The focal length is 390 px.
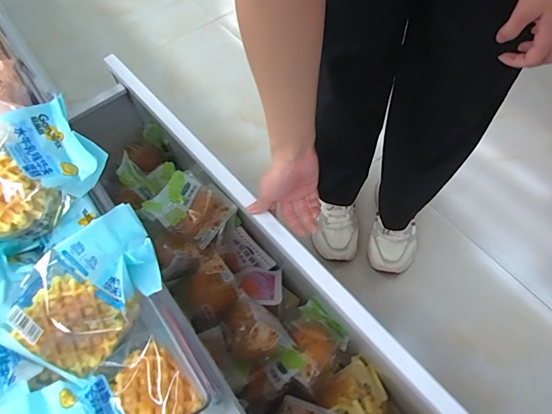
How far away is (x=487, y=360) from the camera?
0.773 meters

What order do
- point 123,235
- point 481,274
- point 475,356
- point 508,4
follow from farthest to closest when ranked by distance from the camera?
point 481,274, point 475,356, point 508,4, point 123,235

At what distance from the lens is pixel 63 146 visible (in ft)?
1.272

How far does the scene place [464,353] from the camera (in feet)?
2.657

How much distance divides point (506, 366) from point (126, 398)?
0.727 metres

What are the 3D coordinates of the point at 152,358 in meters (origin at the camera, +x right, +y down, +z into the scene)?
(-0.111, 0.135, 0.350)

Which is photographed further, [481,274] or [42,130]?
[481,274]

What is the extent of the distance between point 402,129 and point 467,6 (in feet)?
0.809

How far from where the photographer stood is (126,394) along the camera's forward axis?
33.3 centimetres

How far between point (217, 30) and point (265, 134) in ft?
1.549

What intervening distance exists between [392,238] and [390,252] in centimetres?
2.9

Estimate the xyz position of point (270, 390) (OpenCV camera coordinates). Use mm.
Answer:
(-7, 266, 563)

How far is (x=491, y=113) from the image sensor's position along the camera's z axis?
0.649 metres

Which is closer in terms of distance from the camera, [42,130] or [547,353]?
[42,130]

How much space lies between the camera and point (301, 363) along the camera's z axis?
560 mm

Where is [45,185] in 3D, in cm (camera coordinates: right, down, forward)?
(-21.0, -2.0, 36.0)

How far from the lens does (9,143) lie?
1.208 ft

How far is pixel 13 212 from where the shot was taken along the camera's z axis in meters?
0.357

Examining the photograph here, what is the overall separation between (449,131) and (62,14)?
1.346 metres

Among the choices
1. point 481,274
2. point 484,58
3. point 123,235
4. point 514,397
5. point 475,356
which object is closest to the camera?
point 123,235

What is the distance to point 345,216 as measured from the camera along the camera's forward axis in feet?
2.691

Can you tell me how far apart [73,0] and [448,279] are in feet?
4.975

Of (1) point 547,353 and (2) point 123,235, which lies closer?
(2) point 123,235
